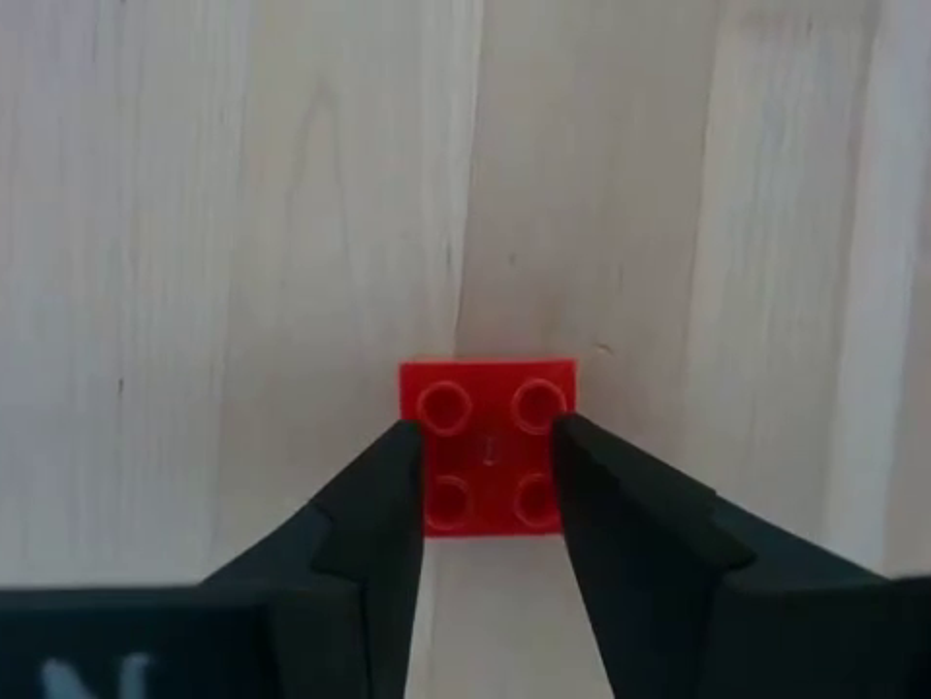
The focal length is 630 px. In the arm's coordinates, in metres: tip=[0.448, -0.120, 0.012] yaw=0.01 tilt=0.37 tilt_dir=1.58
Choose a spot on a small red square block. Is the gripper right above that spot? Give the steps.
Small red square block: at (489, 432)
Going straight down, the gripper lands at: (491, 454)
Error right in the image: about -0.001 m
Error up in the image: about 0.004 m
Image right, in the arm's axes = (cos(yaw), sin(yaw)) = (cos(0.01), sin(0.01)) = (1.000, 0.010)
Image up, in the arm's axes = (-sin(yaw), cos(yaw)) = (-0.010, 1.000)
Move = error right * image right + error up * image up = -0.001 * (1.000, 0.010) + 0.004 * (-0.010, 1.000) = (-0.001, 0.004) m
Goal = tip + move = (0.448, -0.120) + (-0.001, 0.004) = (0.447, -0.116) m
Distance to move = sqrt((-0.001)^2 + 0.004^2) = 0.004 m
Lined up (within 0.02 m)? 0.004 < 0.02, so yes
